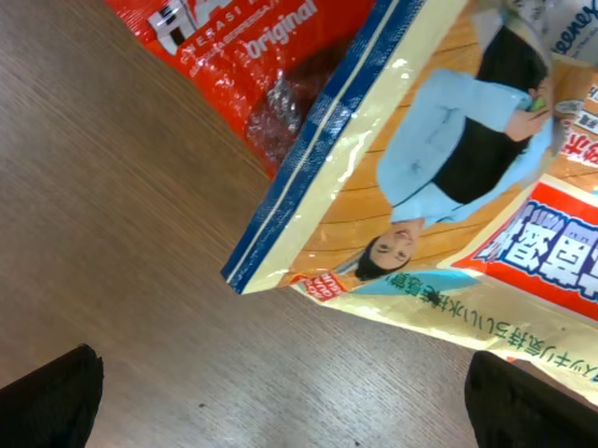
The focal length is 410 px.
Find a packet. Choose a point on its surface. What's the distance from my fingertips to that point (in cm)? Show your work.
Where the fingertips would meet: at (280, 370), depth ≈ 9.5 cm
Packet: at (416, 225), depth ≈ 13.1 cm
Forward = object depth - fingertip depth = 13.1 - 9.5 = 3.6 cm
Right of the fingertips ≈ 4.4 cm
Down from the fingertips ≈ -3.4 cm
Straight-line distance = √(forward² + right² + down²) = √(3.6² + 4.4² + (-3.4)²) = 6.6 cm
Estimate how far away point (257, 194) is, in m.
0.212
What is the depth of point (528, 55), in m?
0.109
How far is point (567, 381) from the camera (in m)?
0.172
